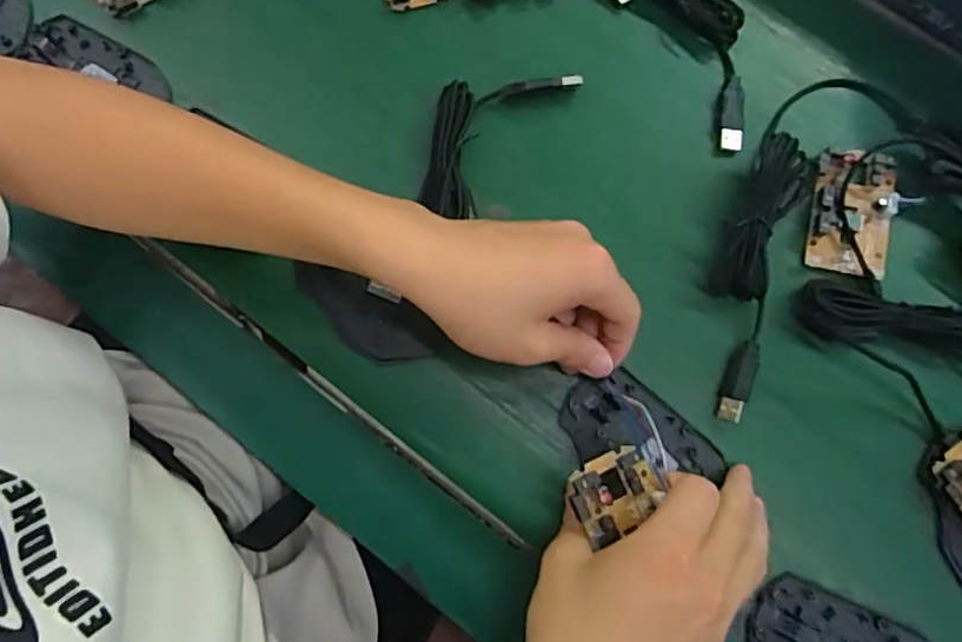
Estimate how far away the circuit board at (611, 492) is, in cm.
34.1
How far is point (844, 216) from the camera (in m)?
0.40
